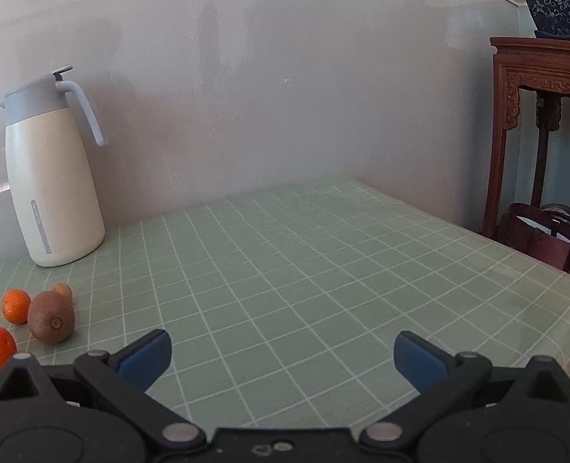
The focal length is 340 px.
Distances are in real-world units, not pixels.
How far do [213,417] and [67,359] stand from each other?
0.490ft

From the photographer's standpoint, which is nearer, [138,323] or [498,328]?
[498,328]

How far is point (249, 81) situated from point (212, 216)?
0.244 m

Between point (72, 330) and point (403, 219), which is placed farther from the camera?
point (403, 219)

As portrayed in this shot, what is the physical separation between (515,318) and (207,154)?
0.501 metres

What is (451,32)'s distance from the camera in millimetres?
689

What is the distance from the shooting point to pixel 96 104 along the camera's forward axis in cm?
45.7

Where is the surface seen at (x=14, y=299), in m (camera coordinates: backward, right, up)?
(-0.269, -0.279, -0.065)

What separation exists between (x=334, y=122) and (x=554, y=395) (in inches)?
25.00

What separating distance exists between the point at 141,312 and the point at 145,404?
0.263 metres

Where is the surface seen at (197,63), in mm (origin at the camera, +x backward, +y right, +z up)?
(-505, -143, 277)

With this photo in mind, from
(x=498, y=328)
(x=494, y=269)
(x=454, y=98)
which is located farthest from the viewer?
(x=454, y=98)

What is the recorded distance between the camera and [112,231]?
494 millimetres

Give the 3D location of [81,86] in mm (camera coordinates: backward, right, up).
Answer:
(-438, -316, 232)

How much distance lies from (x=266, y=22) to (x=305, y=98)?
0.161m

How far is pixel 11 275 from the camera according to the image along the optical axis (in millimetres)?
382

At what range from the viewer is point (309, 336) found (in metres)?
0.253

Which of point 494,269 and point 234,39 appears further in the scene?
point 234,39

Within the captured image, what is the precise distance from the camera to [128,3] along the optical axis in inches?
16.60

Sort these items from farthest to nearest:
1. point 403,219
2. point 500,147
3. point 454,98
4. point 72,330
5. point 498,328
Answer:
point 454,98 > point 500,147 > point 403,219 > point 72,330 > point 498,328

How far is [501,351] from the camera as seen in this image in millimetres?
204

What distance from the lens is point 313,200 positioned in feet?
1.766

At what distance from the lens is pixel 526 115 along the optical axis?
0.867m
